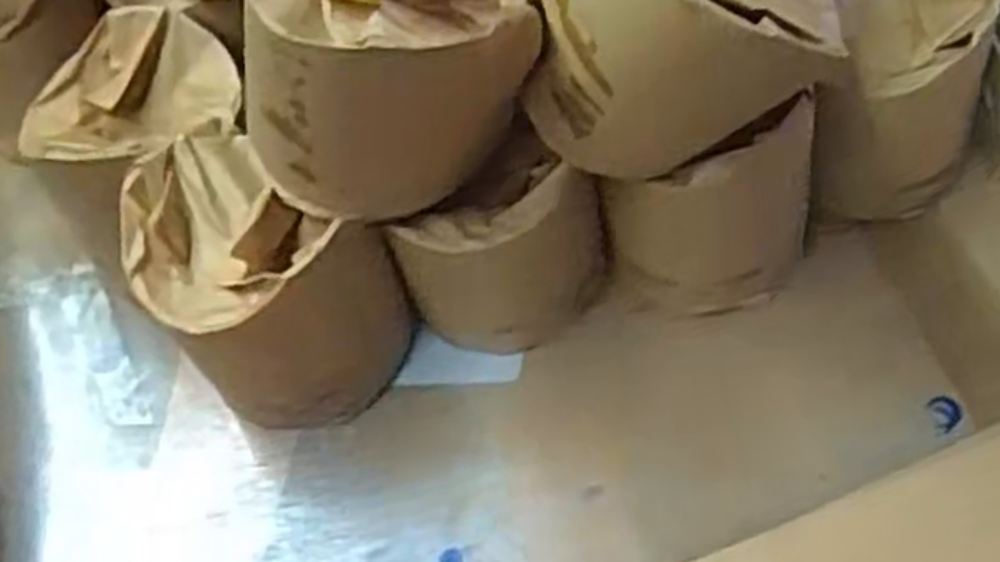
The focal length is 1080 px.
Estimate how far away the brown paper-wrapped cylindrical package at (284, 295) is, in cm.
48.8
